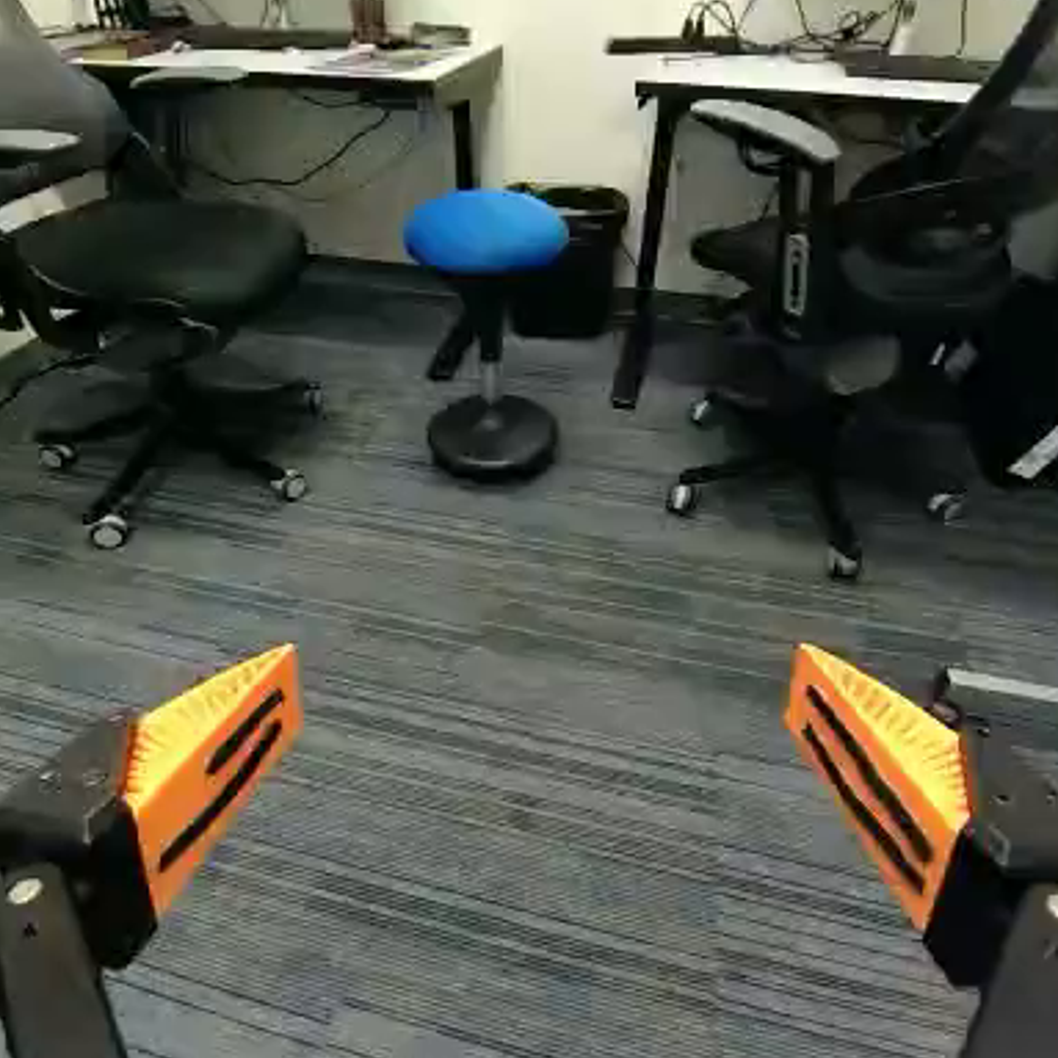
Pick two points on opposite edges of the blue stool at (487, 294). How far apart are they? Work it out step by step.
Physical span ≈ 59.8 cm
Edge pixels: (487, 191), (487, 479)
Span in the image = 479 − 191 = 288 px
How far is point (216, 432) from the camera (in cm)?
157.5
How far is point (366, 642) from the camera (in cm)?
123.0
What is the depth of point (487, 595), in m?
1.32
